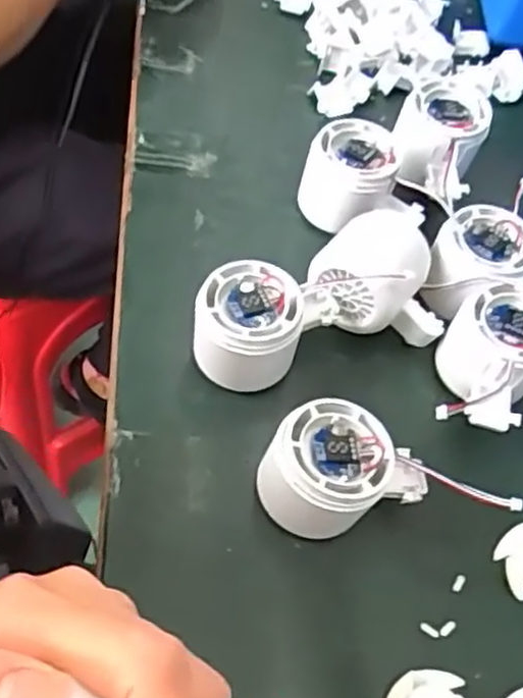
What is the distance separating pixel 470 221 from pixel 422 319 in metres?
0.07

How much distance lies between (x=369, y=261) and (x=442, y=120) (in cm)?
15.1

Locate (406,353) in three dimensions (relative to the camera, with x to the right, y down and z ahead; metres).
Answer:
(0.088, 0.006, 0.458)

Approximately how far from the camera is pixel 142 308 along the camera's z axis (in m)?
0.43

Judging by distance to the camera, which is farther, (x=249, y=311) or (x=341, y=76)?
(x=341, y=76)

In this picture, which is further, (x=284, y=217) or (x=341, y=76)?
(x=341, y=76)

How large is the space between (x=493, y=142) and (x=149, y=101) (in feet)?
0.92

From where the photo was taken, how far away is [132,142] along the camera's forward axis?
20.27 inches

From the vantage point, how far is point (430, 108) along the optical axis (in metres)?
0.51

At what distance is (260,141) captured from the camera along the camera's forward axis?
0.53 m

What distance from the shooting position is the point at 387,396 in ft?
1.45

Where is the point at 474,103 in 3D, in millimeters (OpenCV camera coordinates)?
(140, -161, 519)

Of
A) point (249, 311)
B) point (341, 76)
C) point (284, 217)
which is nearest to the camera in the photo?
point (249, 311)

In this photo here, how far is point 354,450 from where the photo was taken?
352mm

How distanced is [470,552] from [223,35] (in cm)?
45.6

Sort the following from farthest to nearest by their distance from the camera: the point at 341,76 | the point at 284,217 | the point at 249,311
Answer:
the point at 341,76 > the point at 284,217 > the point at 249,311

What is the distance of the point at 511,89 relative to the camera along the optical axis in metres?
0.61

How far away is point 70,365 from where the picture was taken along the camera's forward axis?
3.158 feet

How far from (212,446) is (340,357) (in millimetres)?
105

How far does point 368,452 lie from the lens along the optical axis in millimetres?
354

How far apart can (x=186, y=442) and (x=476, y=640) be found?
0.595 feet

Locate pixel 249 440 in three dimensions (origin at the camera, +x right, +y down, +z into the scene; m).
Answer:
(-0.008, 0.053, 0.397)
